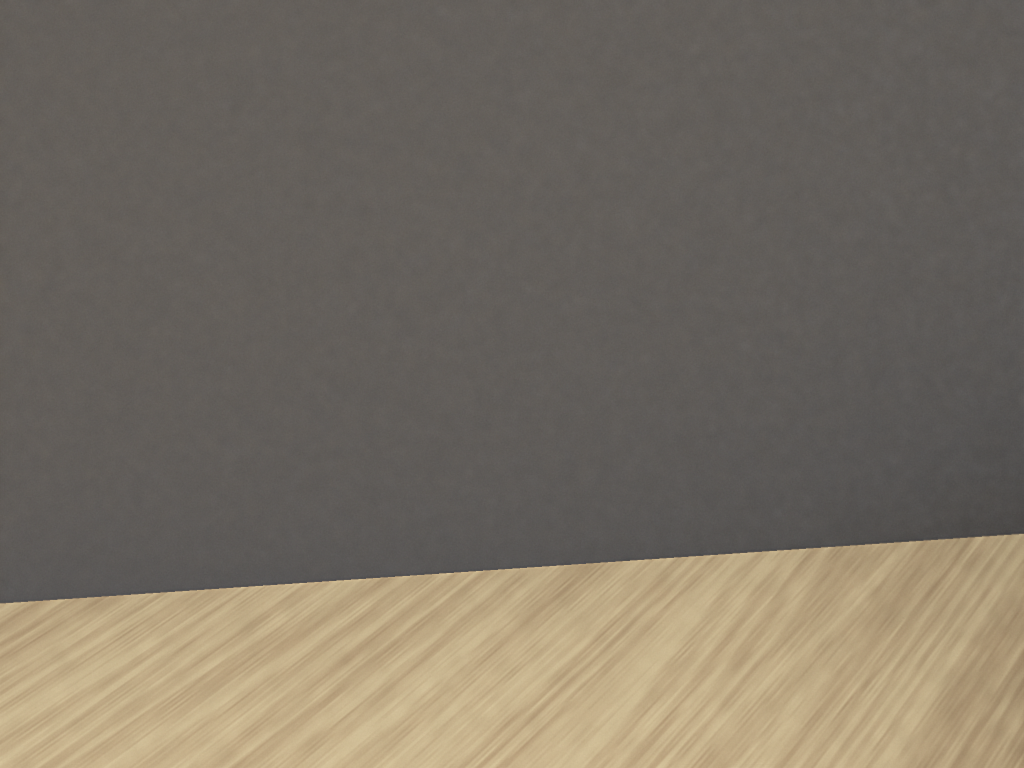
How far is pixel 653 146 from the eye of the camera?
0.125m

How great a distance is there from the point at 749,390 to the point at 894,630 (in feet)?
0.255

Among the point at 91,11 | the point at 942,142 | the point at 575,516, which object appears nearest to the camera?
the point at 91,11

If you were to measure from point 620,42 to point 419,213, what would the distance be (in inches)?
1.50

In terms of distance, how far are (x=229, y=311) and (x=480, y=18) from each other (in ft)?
0.207

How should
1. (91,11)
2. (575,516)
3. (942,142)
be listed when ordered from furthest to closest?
(575,516) → (942,142) → (91,11)

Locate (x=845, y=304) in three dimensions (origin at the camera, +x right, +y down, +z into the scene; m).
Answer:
(0.059, -0.014, 0.152)

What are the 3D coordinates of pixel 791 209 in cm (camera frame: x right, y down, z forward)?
(4.4, -2.8, 13.6)

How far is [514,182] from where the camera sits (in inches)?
5.01

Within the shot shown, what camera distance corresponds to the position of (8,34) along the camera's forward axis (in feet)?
0.343

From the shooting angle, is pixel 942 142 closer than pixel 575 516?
Yes

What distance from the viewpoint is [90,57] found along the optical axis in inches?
4.24

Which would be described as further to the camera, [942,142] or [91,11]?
[942,142]

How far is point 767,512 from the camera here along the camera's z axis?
20.0cm

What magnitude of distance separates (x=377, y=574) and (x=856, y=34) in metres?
0.150

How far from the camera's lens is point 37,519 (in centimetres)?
17.6

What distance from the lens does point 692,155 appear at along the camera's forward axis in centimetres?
12.7

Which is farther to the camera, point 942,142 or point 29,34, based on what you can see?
point 942,142

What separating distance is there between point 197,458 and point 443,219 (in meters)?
0.074

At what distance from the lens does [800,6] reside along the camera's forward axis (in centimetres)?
11.2

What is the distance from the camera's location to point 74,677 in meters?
0.186

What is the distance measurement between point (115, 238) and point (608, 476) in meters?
0.106

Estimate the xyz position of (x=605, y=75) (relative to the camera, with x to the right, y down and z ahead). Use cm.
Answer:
(1.3, -4.2, 11.6)
